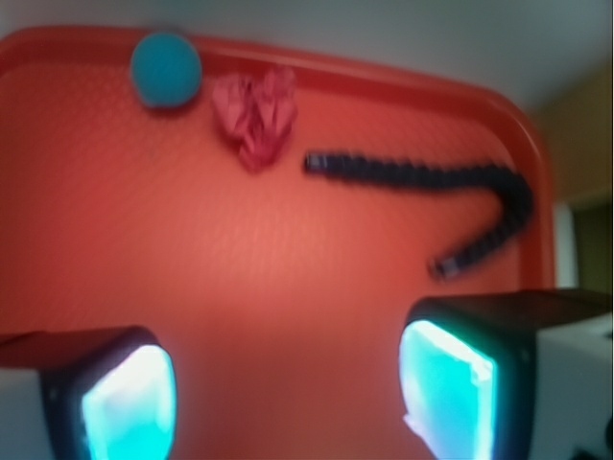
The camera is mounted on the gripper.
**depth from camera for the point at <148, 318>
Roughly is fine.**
The point at <148, 318> sits about 15 centimeters away.

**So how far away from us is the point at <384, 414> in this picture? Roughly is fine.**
Maybe 16 centimeters.

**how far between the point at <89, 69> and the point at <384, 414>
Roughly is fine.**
Somewhere around 25 centimeters.

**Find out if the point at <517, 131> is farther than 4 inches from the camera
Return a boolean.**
true

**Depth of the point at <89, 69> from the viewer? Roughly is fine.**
The depth is 17 centimeters.

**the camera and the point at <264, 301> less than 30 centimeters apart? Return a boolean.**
true

